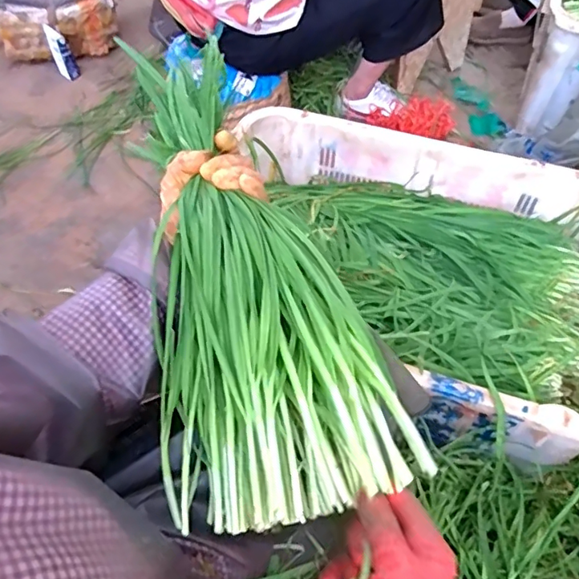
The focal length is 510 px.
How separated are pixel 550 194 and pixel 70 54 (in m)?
1.352

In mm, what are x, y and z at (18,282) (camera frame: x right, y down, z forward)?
(-640, -16, 1216)

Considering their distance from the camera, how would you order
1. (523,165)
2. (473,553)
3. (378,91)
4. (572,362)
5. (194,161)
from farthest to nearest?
(378,91), (523,165), (572,362), (473,553), (194,161)

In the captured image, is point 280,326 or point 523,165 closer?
point 280,326

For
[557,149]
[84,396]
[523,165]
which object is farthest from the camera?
[557,149]

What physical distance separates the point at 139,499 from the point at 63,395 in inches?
5.36

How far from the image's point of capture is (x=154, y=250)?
43.2cm

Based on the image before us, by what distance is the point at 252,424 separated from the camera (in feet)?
1.182

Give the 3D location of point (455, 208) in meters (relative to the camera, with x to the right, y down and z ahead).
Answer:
(0.287, -0.140, 0.887)

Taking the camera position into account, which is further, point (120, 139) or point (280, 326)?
point (120, 139)

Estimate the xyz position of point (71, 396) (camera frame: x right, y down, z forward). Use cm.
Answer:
(-14.9, 7.3, 35.1)

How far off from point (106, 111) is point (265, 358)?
4.351ft

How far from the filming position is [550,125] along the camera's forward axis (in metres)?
1.294

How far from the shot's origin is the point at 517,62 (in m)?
1.599

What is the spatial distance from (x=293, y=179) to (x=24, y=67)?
3.574 ft

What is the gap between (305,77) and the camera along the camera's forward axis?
54.80 inches

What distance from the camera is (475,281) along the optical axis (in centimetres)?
77.3

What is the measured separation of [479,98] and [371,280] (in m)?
0.977

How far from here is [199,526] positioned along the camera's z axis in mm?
437

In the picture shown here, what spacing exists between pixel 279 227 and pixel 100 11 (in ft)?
4.648

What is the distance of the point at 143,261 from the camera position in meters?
0.443

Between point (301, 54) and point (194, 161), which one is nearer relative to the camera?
point (194, 161)

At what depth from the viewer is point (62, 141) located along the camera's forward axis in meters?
1.421
